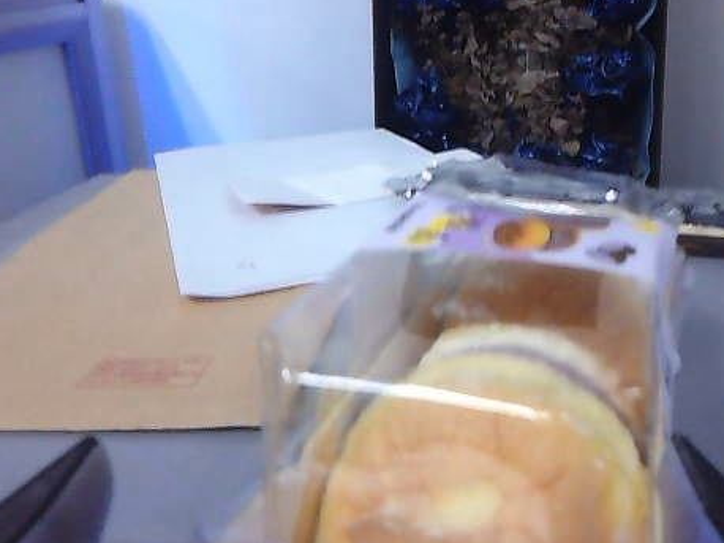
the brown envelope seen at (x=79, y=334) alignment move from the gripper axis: Left by 12 cm, then down by 9 cm
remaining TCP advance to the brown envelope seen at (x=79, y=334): 11 cm
